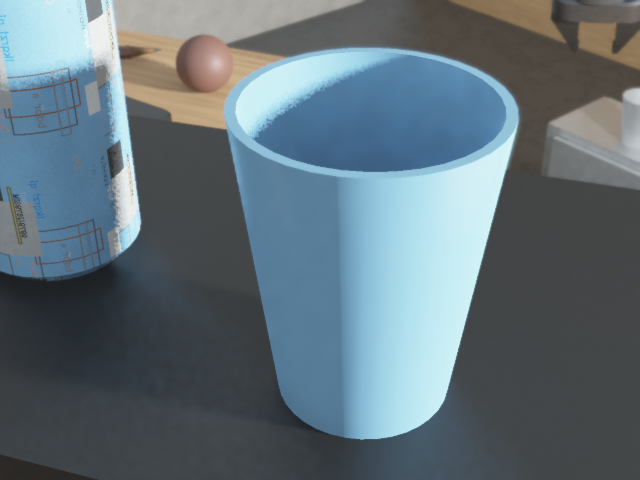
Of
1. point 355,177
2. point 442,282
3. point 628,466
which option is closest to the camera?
point 355,177

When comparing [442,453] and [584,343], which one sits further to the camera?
[584,343]

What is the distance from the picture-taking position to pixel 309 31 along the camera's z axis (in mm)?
4132

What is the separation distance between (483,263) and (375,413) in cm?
10.0

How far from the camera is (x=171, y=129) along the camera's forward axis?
1.440 ft

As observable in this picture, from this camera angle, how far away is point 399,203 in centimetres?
22.0

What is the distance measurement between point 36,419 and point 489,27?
408.4 cm

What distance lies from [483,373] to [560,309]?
0.04 metres

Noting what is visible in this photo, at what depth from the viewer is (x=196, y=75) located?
644 millimetres

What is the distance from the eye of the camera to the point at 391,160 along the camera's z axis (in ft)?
0.95

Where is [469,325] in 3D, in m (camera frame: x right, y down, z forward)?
(0.050, 0.029, 0.320)

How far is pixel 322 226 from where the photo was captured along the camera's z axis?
22.7 centimetres

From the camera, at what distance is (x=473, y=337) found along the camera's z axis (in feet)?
1.03

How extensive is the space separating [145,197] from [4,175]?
85 mm

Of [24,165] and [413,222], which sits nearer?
[413,222]

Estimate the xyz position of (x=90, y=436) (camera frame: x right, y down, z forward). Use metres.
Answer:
(-0.067, 0.057, 0.278)

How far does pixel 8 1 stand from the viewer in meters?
0.28

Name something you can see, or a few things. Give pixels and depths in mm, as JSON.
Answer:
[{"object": "cup", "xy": [368, 237], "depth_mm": 226}]
